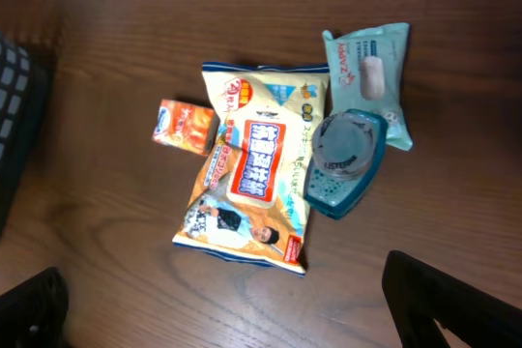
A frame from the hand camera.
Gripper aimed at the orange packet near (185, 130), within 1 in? nope
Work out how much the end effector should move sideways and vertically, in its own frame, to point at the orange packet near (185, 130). 1.5 in to the left, then 1.4 in down
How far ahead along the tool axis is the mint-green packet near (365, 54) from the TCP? 9.5 in
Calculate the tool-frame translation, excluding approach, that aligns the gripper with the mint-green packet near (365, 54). 5.5 in to the right, then 2.0 in up
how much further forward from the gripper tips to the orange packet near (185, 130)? 10.9 in
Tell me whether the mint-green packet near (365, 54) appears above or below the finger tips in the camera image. above
